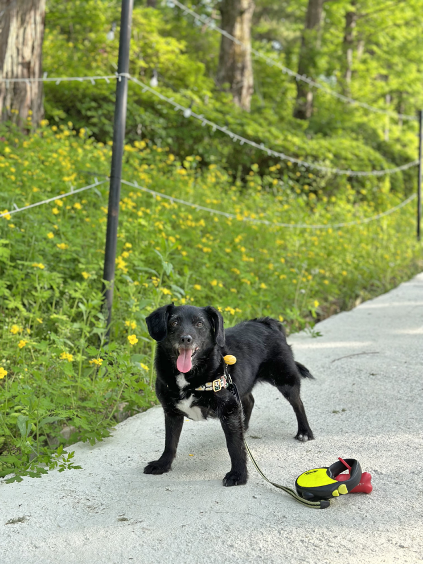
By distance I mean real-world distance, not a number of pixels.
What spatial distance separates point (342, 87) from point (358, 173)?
8.15m

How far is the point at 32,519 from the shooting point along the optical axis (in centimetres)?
253

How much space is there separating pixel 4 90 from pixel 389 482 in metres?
7.51

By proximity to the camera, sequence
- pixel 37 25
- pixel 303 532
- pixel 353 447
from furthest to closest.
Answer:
pixel 37 25
pixel 353 447
pixel 303 532

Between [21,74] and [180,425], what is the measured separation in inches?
268

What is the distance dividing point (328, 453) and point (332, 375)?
4.52ft

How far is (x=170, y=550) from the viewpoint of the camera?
2295 mm

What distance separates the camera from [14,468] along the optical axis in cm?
292

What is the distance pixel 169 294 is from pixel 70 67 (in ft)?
25.3

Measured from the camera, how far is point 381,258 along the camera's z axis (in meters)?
8.55

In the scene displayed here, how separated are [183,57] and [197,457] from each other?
455 inches

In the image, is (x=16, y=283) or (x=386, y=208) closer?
(x=16, y=283)

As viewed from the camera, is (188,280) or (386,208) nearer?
(188,280)

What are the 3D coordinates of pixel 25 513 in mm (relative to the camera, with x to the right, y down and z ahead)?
(-837, 1045, 2566)

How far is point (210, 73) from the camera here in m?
18.7

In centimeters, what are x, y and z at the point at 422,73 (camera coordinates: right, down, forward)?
(1123, -1114, 3033)

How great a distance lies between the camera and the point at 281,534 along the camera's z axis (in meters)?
2.40

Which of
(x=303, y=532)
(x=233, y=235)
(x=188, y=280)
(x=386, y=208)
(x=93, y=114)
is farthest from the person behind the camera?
(x=386, y=208)

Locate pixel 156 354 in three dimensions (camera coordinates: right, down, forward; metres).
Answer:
(-0.29, 0.38, 3.03)

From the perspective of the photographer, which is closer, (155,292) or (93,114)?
(155,292)

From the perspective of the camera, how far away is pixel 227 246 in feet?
21.9

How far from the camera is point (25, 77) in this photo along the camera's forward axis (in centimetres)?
819

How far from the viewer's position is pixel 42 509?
2.61 meters
